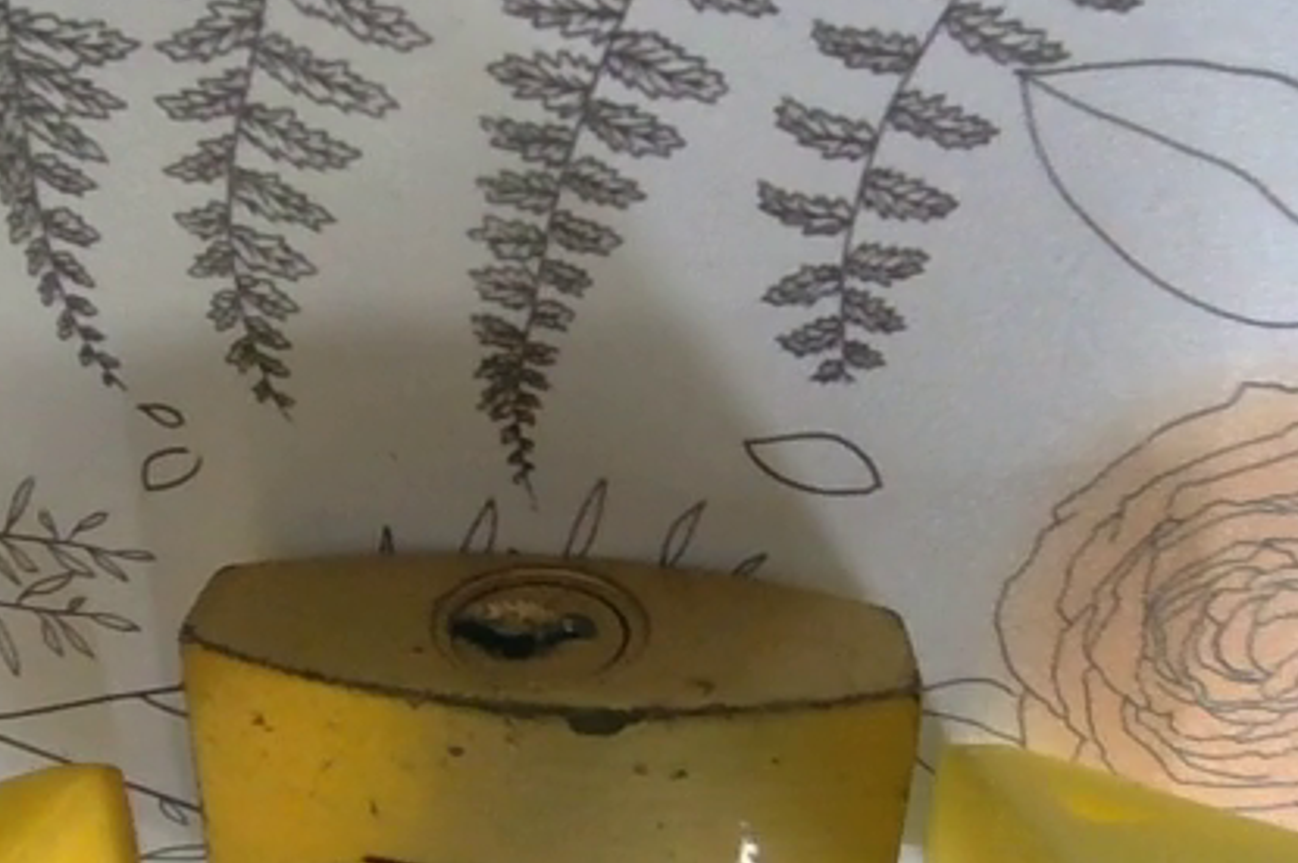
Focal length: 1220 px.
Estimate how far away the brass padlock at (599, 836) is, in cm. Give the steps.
True size ≈ 4.7 cm
Edges: (204, 836), (902, 836)
Size in the image = 902 − 204 = 698 px
Depth = focal length × true size / size in the image = 1220 × 4.7 / 698 = 8.2 cm
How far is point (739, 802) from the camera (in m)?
0.075
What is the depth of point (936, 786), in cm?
9.2
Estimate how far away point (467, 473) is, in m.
0.087
